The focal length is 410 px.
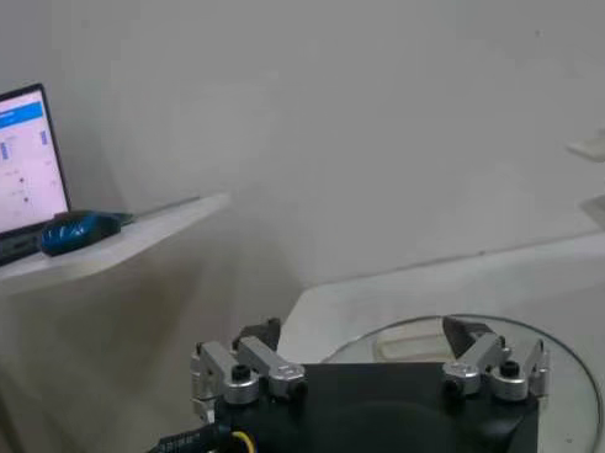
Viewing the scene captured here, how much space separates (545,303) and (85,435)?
1.071 metres

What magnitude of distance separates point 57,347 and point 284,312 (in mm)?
566

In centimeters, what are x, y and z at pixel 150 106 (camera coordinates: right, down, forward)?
(-27.3, -21.8, 76.5)

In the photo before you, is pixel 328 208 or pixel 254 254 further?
pixel 254 254

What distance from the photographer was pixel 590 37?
1.799 feet

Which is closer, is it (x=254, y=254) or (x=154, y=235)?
(x=154, y=235)

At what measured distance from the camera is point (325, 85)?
26.31 inches

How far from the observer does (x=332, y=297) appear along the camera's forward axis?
669mm

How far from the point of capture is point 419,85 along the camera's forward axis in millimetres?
628

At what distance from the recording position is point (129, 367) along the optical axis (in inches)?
36.50

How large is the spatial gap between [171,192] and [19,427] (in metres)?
0.786

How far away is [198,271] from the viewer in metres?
0.819

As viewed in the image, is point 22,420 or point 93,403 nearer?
point 93,403

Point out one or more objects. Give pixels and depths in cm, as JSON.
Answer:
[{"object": "cover", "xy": [572, 368], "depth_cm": 34.4}]

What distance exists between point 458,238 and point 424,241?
0.058 m

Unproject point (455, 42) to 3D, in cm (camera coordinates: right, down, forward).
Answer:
(23.4, -28.2, 60.0)

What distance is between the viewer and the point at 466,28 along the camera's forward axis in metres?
0.591

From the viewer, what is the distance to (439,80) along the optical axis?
2.030 ft
